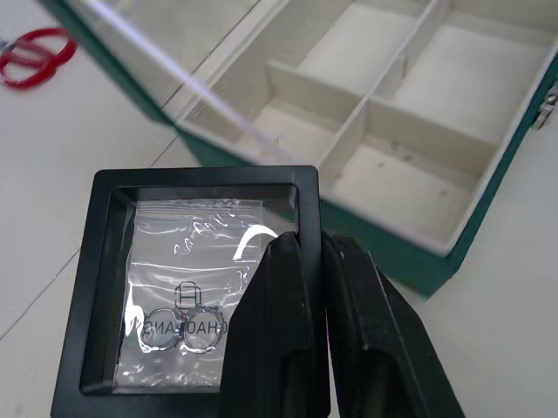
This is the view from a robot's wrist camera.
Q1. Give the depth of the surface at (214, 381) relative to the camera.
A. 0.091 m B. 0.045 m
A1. A

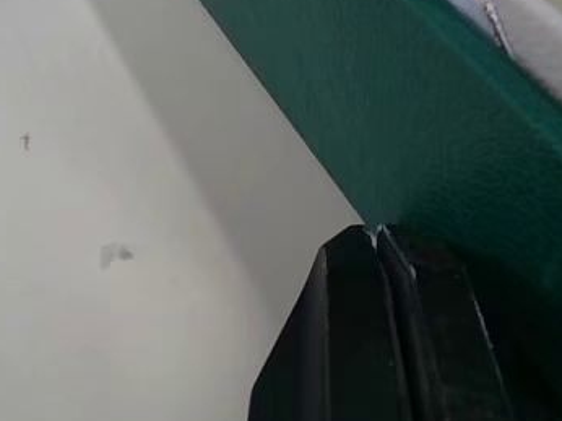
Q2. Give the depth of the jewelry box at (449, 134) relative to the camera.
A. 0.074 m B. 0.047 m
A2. A

